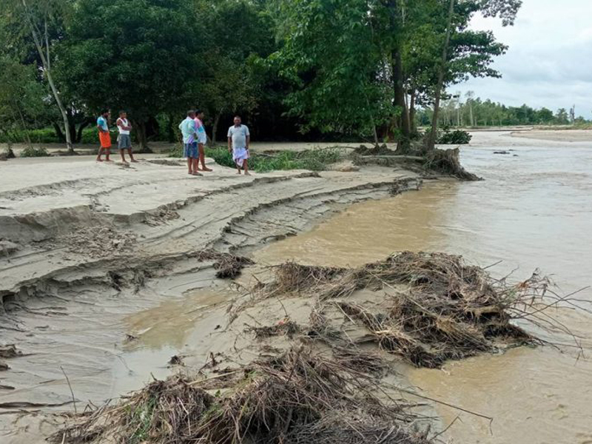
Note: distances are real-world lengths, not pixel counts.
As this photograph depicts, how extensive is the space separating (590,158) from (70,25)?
26.7 m

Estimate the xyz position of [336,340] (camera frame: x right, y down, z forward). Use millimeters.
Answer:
(348, 1017, 5097)

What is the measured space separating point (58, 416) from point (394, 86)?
2216 cm

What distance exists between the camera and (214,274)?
7.80 m

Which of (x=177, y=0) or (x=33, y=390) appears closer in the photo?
(x=33, y=390)

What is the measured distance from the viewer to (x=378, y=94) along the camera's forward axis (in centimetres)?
2182

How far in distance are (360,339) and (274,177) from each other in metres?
10.0

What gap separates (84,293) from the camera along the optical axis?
21.8 ft

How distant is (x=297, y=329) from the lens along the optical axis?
17.0 ft

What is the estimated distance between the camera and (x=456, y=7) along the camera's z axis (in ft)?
93.5

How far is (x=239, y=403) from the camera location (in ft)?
10.8

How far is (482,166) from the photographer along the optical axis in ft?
91.1

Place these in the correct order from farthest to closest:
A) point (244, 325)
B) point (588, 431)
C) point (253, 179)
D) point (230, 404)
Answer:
point (253, 179) → point (244, 325) → point (588, 431) → point (230, 404)

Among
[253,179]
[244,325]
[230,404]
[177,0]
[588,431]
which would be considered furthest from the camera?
[177,0]

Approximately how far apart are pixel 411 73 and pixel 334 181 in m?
11.5

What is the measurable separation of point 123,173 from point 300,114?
44.6ft

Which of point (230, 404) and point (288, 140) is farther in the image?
point (288, 140)

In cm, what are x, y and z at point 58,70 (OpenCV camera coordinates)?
(-986, -627, 2454)

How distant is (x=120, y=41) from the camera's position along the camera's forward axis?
23642mm

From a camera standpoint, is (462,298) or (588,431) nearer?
(588,431)

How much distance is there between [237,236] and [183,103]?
56.4 feet

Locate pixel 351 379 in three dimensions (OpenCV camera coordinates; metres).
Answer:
(0.39, 1.11, 4.17)

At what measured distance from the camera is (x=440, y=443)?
12.4 feet
